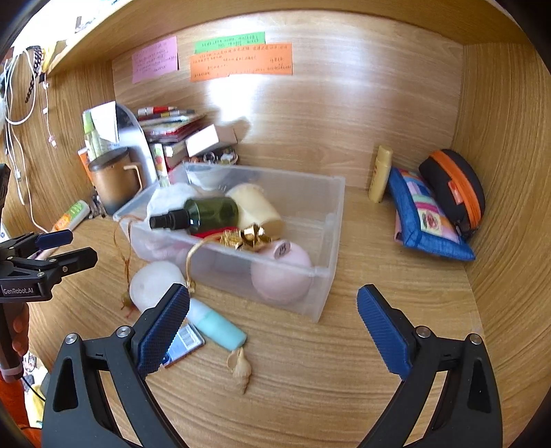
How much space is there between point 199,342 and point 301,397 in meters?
0.104

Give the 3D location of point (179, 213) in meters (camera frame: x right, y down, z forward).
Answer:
(-0.092, -0.010, 0.191)

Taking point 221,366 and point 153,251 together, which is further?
point 153,251

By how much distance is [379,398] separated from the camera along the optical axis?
0.401 feet

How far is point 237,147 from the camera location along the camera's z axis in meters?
0.417

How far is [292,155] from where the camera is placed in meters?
0.402

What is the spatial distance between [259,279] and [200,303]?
0.237ft

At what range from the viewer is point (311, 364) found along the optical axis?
0.158 metres

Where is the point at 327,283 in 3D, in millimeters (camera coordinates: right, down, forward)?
(38, 43, 149)

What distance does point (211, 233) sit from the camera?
0.676 ft

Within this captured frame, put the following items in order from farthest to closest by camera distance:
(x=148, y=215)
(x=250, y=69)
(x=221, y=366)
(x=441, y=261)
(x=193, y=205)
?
(x=250, y=69) → (x=441, y=261) → (x=148, y=215) → (x=193, y=205) → (x=221, y=366)

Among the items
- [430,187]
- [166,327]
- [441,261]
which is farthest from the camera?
[430,187]

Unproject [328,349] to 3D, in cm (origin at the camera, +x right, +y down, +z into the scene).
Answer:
(4.9, 11.5, 16.9)

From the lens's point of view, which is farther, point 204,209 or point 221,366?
point 204,209

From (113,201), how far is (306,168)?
38.2cm

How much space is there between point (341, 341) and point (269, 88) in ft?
1.310

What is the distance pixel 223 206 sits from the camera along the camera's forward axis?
0.221 metres

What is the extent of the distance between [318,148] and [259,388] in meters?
0.383

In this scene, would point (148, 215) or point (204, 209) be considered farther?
point (148, 215)

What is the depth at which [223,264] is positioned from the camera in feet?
0.597

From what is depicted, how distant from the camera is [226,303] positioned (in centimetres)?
21.1

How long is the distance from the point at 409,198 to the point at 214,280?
10.89 inches

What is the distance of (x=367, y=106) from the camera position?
0.311 m
